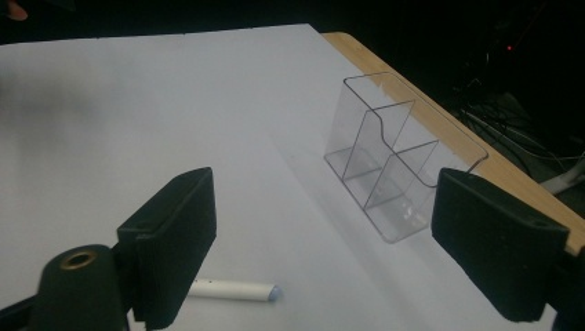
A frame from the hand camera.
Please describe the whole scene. Two dark gripper fingers reach in over a table covered by a large white sheet, with a wooden edge showing on the right. A clear plastic organizer with several compartments stands near that edge, and a white pen-like object with a bluish tip lies near the left finger. The area beyond the table is dark, with some cables visible at the right.
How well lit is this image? Dim, with a dark background
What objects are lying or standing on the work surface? A clear divided organizer and a white pen-like stick
what is distance of the stick at [236, 290] to the camera
Report lengths in millimeters. Reply in plain English. Around 224 millimetres.
